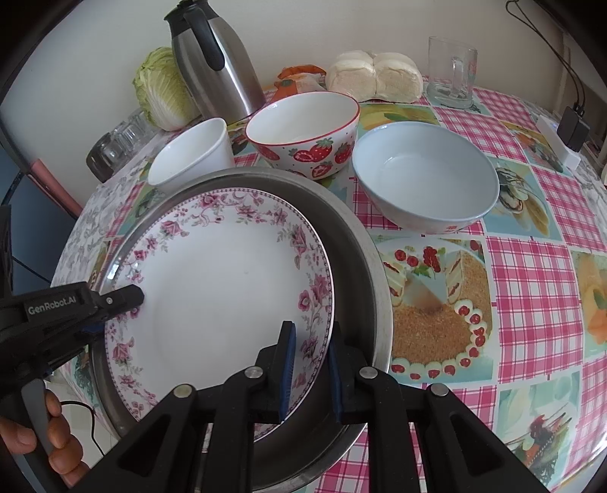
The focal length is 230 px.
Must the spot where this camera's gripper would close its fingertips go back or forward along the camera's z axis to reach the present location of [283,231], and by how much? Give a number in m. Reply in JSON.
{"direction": "forward", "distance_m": 0.023}

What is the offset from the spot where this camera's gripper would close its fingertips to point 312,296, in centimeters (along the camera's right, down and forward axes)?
(0.1, -2.0, 0.1)

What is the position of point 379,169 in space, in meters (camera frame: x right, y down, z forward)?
(0.058, -0.080, 0.172)

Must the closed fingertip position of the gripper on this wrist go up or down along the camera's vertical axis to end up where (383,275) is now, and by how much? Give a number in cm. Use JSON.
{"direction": "up", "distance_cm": 3.2}

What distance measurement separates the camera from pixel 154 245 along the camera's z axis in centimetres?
16.8

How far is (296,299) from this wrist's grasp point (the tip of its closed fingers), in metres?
0.02

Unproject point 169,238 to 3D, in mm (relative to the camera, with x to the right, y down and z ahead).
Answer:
(-118, -24, 172)

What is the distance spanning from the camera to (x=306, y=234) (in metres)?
0.14

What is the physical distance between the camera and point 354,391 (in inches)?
2.81

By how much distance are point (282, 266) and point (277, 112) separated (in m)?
0.19

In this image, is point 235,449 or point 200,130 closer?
point 235,449

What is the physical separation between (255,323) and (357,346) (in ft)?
0.23

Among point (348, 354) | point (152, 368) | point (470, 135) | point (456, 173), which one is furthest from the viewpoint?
point (470, 135)

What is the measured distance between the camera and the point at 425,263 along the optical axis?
16.4 cm

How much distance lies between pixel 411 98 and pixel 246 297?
0.35 m

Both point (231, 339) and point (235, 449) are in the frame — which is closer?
point (235, 449)

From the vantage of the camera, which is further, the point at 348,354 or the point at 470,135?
the point at 470,135

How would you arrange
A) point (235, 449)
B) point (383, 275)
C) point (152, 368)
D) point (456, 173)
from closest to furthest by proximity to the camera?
point (235, 449), point (383, 275), point (152, 368), point (456, 173)

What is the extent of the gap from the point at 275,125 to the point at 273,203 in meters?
0.14

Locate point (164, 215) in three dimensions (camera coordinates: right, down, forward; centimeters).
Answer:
(-12.2, -4.4, 16.8)

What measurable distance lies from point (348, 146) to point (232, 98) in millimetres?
275

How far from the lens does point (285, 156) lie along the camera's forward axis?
181 millimetres

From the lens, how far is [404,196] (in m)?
0.16

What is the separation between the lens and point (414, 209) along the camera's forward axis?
0.16 m

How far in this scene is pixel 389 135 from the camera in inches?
6.64

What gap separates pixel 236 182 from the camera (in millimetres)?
165

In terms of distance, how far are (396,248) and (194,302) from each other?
16.0 cm
